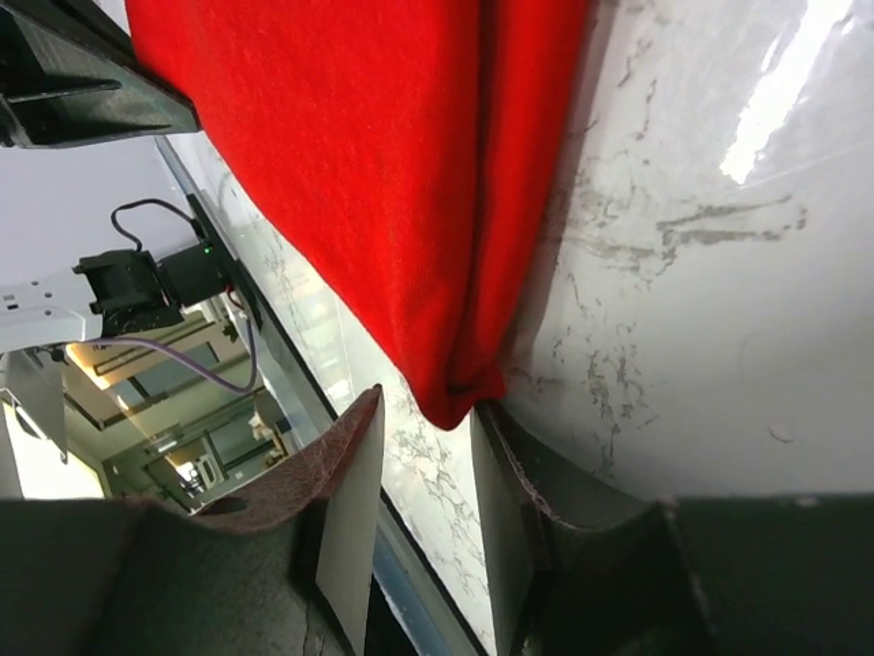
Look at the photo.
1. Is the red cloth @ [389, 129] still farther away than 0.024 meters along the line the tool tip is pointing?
Nope.
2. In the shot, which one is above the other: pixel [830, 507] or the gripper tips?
The gripper tips.
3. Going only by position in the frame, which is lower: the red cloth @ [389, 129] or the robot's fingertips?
The robot's fingertips.
